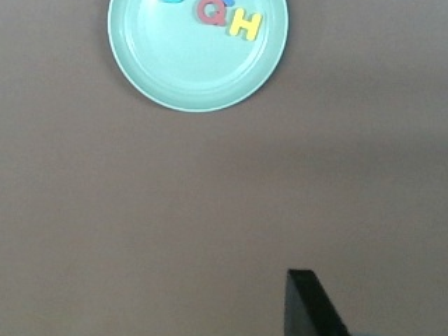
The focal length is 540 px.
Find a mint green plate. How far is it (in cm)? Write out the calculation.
Pixel: (189, 63)
Opposite edges: (108, 21), (287, 21)
Apparent span = 287 - 108 = 179 px
Physical span ≈ 20.1 cm
Depth = focal length × physical span / apparent span = 540 × 20.1 / 179 = 60.6 cm
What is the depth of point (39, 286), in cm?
69.2
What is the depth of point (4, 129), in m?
0.658
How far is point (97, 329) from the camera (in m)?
0.701
